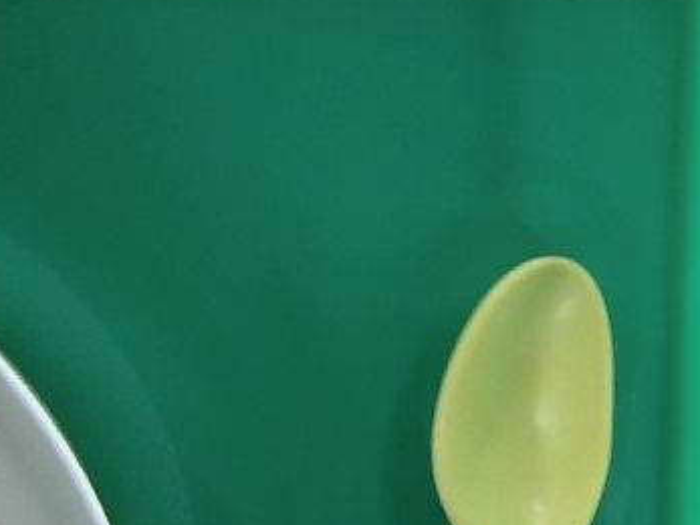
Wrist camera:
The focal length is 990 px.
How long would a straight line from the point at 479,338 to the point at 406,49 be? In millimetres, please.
Approx. 49 millimeters
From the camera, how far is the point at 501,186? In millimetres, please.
Approx. 164 millimeters
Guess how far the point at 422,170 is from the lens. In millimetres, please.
Approx. 165 millimeters
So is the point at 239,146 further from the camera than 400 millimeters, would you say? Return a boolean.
False
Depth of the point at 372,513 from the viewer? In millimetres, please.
Approx. 170 millimeters
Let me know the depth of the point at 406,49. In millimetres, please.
Approx. 163 millimeters
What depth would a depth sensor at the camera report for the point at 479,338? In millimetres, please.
Approx. 154 millimeters
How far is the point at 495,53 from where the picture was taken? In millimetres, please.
Approx. 162 millimeters
